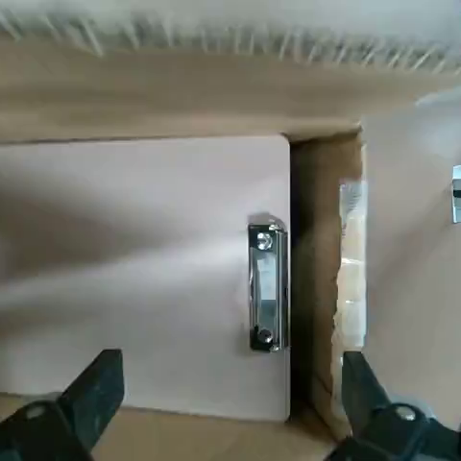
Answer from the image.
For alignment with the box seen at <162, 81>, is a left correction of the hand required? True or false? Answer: True.
